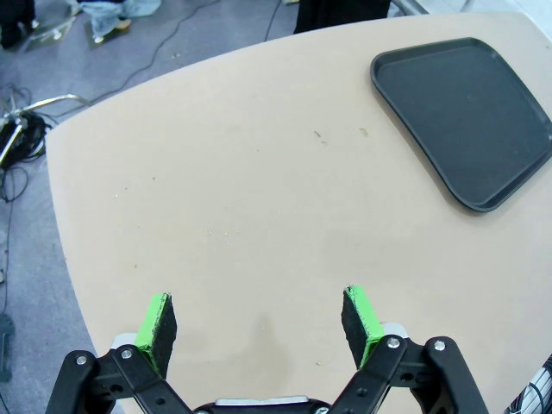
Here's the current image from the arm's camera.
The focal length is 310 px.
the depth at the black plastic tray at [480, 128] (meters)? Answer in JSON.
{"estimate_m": 0.375}

